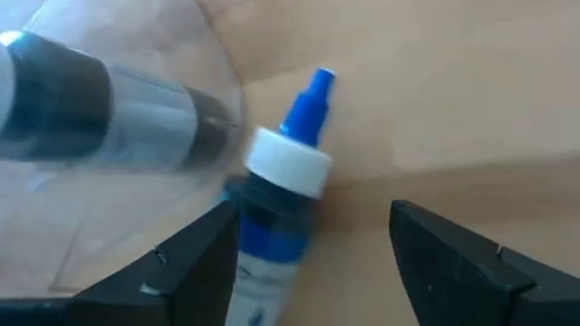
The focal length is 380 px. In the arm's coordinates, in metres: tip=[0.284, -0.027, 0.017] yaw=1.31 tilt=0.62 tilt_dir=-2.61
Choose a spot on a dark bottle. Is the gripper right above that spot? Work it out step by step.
Dark bottle: pixel (91, 112)
Spot straight below the gripper: (355, 213)
Offset right in the image ≈ -0.059 m
Offset up in the image ≈ 0.031 m
Image right, in the arm's axes = (cos(yaw), sin(yaw)) = (cos(1.31), sin(1.31)) = (0.258, 0.966)
Image up, in the arm's axes = (-sin(yaw), cos(yaw)) = (-0.966, 0.258)
Move = offset right × image right + offset up × image up = -0.059 × (0.258, 0.966) + 0.031 × (-0.966, 0.258) = (-0.045, -0.049) m
New position = tip + move = (0.284, -0.027) + (-0.045, -0.049) = (0.239, -0.076) m
Distance to move = √((-0.045)² + (-0.049)²) = 0.067 m
Lined up (within 0.02 m)? 0.067 ≥ 0.02, so no
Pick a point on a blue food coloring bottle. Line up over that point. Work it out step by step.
Blue food coloring bottle: pixel (270, 222)
Spot straight below the gripper: (355, 213)
Offset right in the image ≈ -0.019 m
Offset up in the image ≈ -0.002 m
Image right, in the arm's axes = (cos(yaw), sin(yaw)) = (cos(1.31), sin(1.31)) = (0.258, 0.966)
Image up, in the arm's axes = (-sin(yaw), cos(yaw)) = (-0.966, 0.258)
Move = offset right × image right + offset up × image up = -0.019 × (0.258, 0.966) + (-0.002) × (-0.966, 0.258) = (-0.003, -0.019) m
New position = tip + move = (0.284, -0.027) + (-0.003, -0.019) = (0.281, -0.046) m
Distance to move = √((-0.003)² + (-0.019)²) = 0.019 m
Lined up before moving (within 0.02 m)? 0.019 < 0.02, so yes
